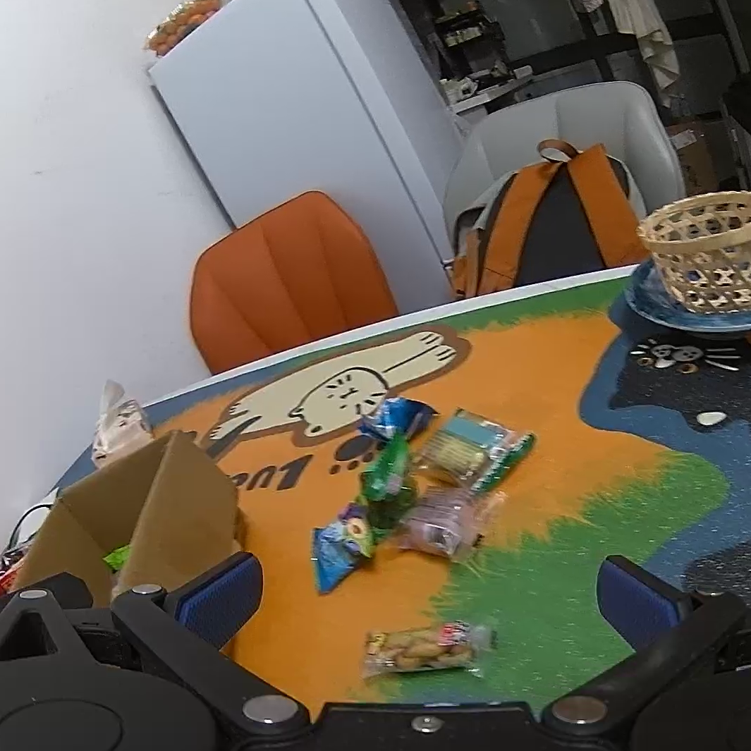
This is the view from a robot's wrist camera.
For the blue packet located at (412, 413), is its width over 2.9 in? Reply YES or NO.
Answer: NO
Work out how far the woven basket located at (718, 244) is from the blue packet located at (412, 413).
Answer: 9.6 in
Which one is deeper in the image, the blue packet located at (412, 413) or the woven basket?
Answer: the blue packet
